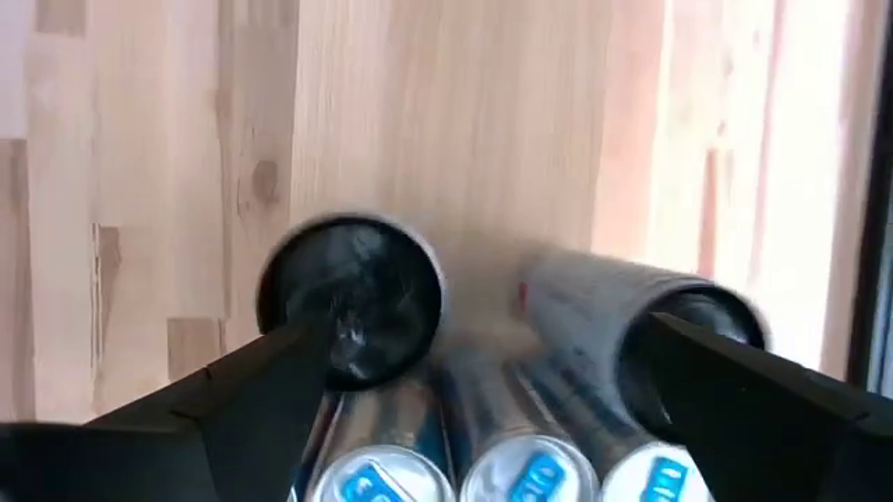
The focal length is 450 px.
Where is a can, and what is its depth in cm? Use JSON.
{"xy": [383, 462], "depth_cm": 16.2}
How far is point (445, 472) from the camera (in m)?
0.168
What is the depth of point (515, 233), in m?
0.295
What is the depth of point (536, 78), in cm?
28.8
